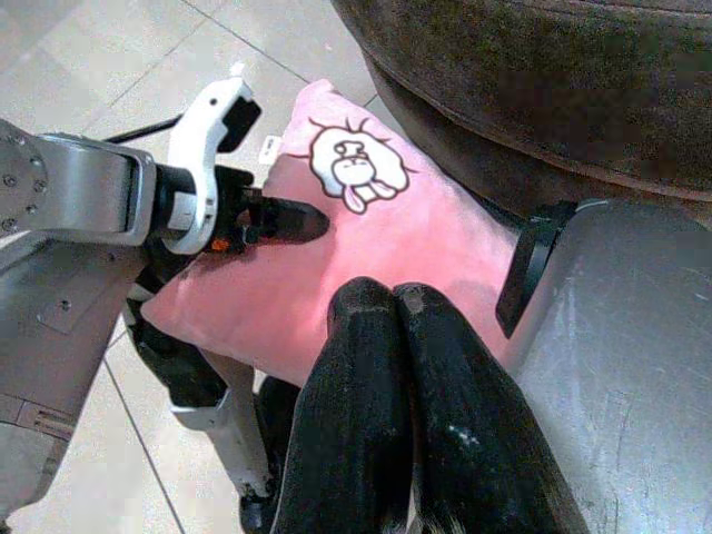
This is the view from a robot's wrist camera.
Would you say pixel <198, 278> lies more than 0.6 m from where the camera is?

No.

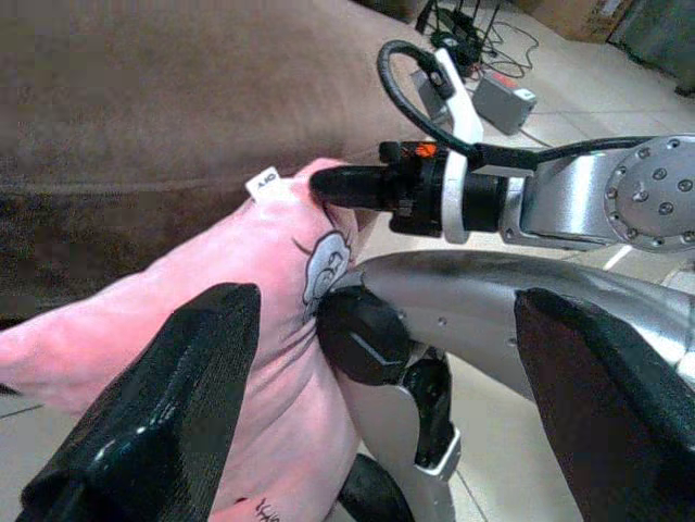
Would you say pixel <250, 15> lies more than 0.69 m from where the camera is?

No.

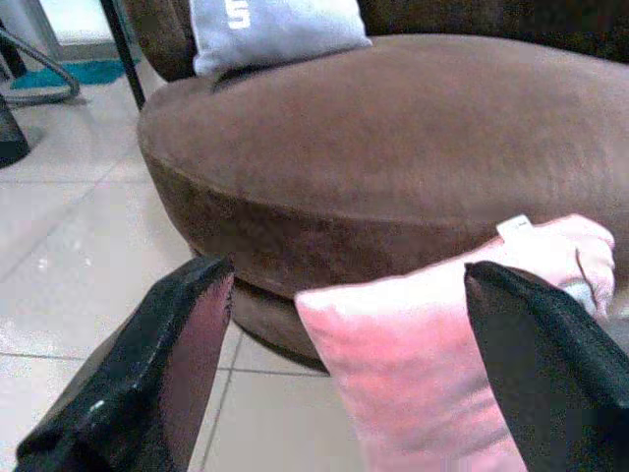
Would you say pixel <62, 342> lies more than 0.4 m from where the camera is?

Yes.

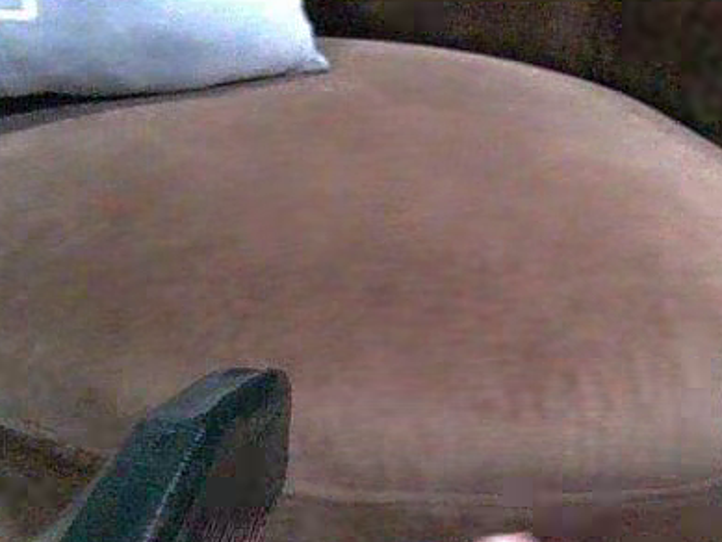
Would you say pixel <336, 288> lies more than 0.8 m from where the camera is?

No.

